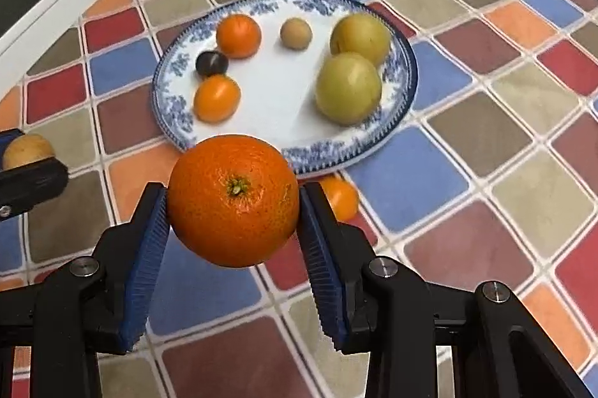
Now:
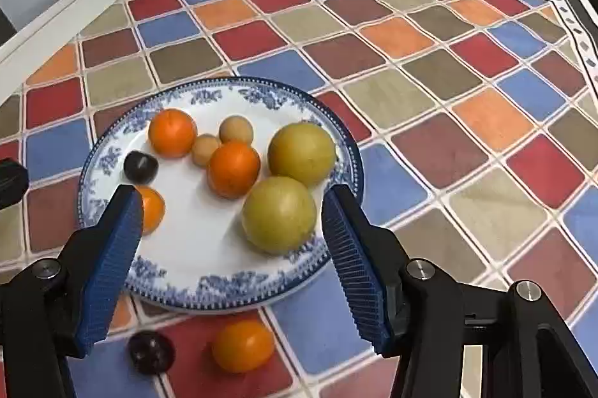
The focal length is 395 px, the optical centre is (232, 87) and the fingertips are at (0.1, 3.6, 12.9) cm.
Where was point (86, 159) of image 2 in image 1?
[156, 67]
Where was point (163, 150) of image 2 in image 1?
[231, 50]
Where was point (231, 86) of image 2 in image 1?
out of view
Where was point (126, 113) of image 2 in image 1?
[190, 27]
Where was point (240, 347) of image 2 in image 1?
[327, 205]
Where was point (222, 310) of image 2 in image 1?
[306, 174]
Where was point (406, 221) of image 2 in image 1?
[456, 100]
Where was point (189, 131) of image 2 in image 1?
[255, 31]
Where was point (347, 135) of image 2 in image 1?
[396, 31]
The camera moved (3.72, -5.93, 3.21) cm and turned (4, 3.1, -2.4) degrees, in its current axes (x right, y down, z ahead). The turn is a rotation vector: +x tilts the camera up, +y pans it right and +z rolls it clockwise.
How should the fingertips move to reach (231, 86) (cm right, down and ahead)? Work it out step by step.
Match in image 1: out of view, so can't triangulate
Depth by eye ≈ 36.7 cm
Right of the camera = (x - centre x) · depth / focal length = (231 - 232) · 36.7 / 395 = -0.1 cm
Down from the camera = (y - centre y) · depth / focal length = (86 - 87) · 36.7 / 395 = -0.1 cm
Offset = (right, down, depth) - fingertips = (-0.1, -0.1, 36.7) - (0.1, 3.6, 12.9) = (-0.2, -3.7, 23.8) cm
Would closing now pinch that exact spot? no
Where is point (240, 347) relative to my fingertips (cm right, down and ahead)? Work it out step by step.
Match in image 1: (327, 205)
Lens distortion: too large to triangulate
Depth by eye ≈ 17.9 cm
Right of the camera ≈ 0.4 cm
Down from the camera ≈ 14.0 cm
Offset = (right, down, depth) - fingertips = (0.4, 14.0, 17.9) - (0.1, 3.6, 12.9) = (0.3, 10.4, 5.0) cm
Would closing now pinch that exact spot? no
